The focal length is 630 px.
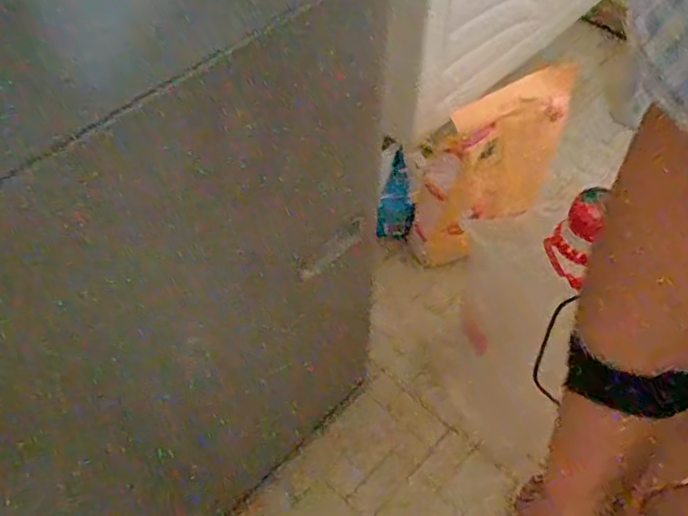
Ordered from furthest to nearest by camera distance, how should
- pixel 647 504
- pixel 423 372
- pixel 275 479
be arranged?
pixel 423 372 → pixel 275 479 → pixel 647 504

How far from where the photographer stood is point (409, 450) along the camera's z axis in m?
1.03

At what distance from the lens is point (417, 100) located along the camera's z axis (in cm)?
106.4

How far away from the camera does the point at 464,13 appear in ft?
3.21

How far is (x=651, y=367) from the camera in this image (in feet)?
1.04

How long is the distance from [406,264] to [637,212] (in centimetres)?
90.8

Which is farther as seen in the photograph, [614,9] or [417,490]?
[614,9]

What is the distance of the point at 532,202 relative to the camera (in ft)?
3.81

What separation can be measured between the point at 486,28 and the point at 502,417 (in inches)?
25.88

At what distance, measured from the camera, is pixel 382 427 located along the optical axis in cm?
105.0

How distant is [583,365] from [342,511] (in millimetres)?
738

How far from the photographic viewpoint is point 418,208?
1.21 metres

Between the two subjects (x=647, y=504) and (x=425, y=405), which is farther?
(x=425, y=405)

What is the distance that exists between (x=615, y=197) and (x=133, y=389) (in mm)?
911

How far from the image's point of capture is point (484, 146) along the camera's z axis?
1.01 meters

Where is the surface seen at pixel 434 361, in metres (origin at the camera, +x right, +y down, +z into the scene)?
(0.160, 0.184, 1.109)

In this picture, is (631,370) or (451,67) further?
(451,67)

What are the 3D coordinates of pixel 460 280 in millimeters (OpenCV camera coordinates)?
(220, 42, 1183)

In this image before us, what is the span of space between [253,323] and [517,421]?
0.47 m

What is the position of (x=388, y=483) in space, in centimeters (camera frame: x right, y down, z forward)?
(7.2, 36.2, 100.2)

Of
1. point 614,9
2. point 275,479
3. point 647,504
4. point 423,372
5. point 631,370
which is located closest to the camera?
point 631,370

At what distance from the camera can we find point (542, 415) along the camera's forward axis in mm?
1024

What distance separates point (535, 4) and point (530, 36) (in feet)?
0.27
